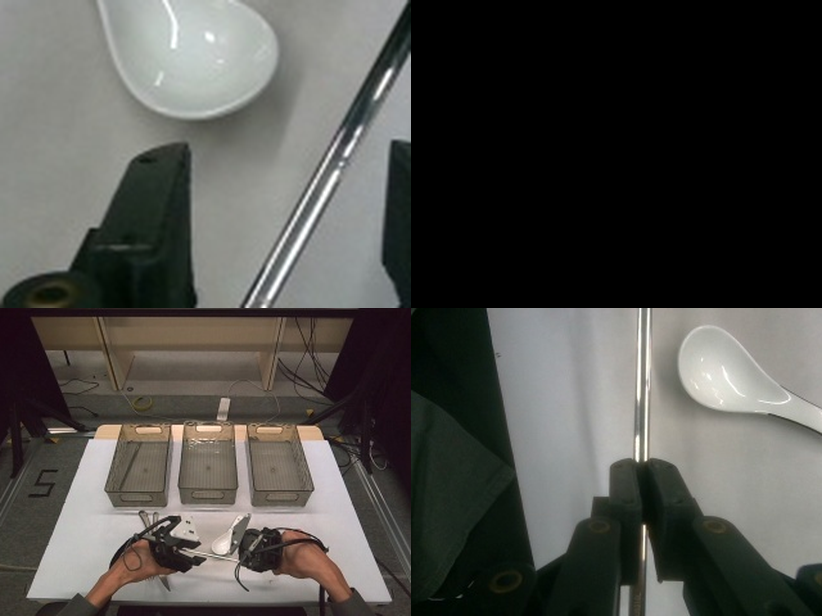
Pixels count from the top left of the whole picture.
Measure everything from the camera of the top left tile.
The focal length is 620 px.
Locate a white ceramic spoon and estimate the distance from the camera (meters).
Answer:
[186,44], 0.178 meters

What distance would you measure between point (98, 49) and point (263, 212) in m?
0.072

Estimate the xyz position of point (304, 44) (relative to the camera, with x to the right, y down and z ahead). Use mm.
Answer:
(31, -34, 191)

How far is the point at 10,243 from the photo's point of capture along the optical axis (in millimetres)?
173

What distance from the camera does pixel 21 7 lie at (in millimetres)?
199

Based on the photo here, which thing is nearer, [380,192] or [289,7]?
[380,192]

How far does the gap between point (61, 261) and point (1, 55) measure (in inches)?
2.67

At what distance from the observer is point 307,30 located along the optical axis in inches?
7.56

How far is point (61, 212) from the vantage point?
175 millimetres

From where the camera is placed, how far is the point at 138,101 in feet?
0.611

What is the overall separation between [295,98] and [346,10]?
0.117 feet

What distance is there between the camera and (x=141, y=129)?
0.183 m

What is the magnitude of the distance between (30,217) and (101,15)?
62 mm

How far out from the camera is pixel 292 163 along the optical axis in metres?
0.177

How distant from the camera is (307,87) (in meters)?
0.185

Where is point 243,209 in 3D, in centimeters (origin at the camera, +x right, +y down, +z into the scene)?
(1.1, 1.6, 17.3)

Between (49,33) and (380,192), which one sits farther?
(49,33)
